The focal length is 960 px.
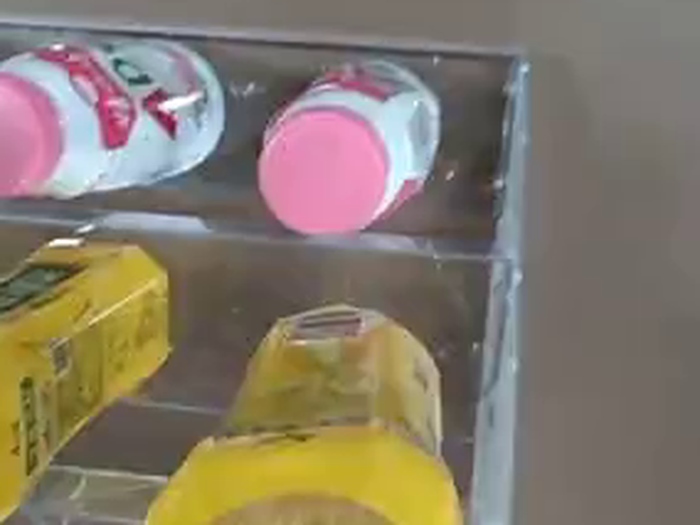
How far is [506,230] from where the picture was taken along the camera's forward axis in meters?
0.472

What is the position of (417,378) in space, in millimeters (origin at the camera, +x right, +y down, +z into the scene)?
(20, 34, 280)

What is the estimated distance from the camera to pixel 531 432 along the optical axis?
1.671 ft

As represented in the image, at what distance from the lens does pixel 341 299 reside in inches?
19.90

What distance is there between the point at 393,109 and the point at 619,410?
253 mm

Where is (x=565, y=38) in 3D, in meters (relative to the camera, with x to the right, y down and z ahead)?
(0.105, -0.108, 0.470)

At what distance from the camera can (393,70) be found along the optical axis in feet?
1.481

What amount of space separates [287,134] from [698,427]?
0.315 m

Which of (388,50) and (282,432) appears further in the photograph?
(388,50)

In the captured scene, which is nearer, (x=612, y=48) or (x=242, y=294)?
(x=612, y=48)

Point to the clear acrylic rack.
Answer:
[508,193]

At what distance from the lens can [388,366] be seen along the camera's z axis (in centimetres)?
27.2

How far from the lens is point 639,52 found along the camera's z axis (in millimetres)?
468

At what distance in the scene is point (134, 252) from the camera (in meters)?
0.398

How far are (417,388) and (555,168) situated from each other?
9.64 inches

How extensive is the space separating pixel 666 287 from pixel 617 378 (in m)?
0.054

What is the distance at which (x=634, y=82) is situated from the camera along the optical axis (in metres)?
0.470

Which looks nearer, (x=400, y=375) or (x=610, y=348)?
(x=400, y=375)
